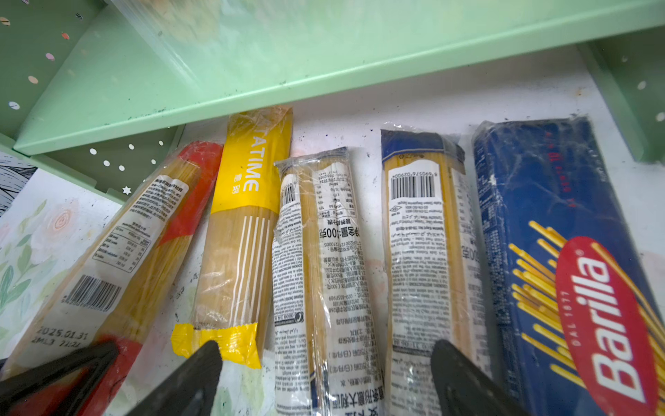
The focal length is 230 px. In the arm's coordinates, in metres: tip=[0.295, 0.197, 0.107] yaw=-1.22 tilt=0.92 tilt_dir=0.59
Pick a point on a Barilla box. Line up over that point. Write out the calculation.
Barilla box: at (561, 234)
Going straight down, the gripper lands at: (356, 344)
Error right in the picture: about 0.128 m
Error up in the picture: about 0.055 m
Picture right, in the arm's axes = (cos(yaw), sin(yaw)) = (cos(-1.22), sin(-1.22)) = (0.344, -0.939)
Picture up, in the arm's axes = (-sin(yaw), cos(yaw)) = (0.939, 0.344)
Move = error right * picture right + error up * picture up = 0.128 * (0.344, -0.939) + 0.055 * (0.939, 0.344) = (0.096, -0.101) m
Goal = tip + move = (0.295, 0.197) + (0.096, -0.101) = (0.391, 0.096) m
Length of the move = sqrt(0.096^2 + (-0.101)^2) = 0.139 m
Already lined up (within 0.02 m)? 0.139 >= 0.02, so no
